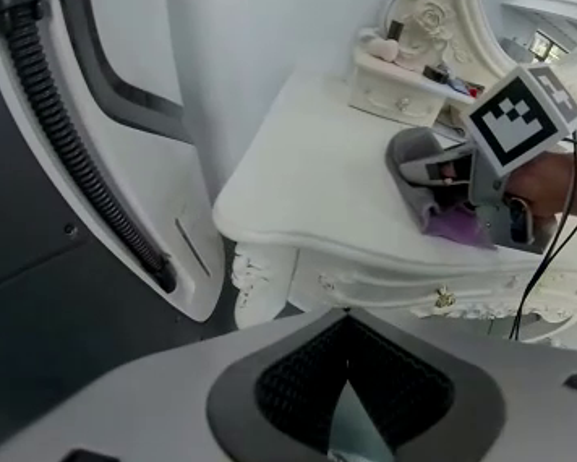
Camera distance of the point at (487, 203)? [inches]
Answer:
approximately 6.7 in
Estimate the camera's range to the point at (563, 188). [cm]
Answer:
approximately 12.4 cm
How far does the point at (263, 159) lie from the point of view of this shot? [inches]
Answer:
approximately 11.1 in
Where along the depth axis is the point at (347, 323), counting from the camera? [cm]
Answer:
approximately 10.1 cm
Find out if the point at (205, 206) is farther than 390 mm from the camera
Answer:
yep
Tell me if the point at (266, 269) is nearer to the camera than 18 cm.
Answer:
nope
